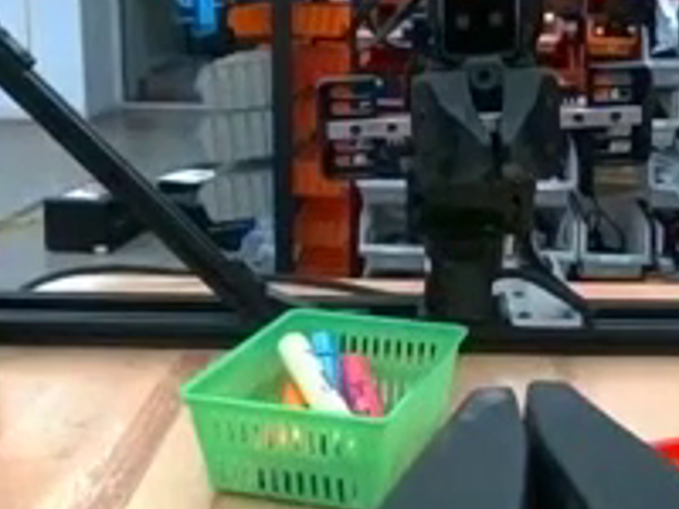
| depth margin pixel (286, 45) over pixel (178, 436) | 195 centimetres. |
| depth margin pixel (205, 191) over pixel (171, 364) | 211 centimetres. |
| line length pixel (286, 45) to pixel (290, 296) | 184 centimetres. |
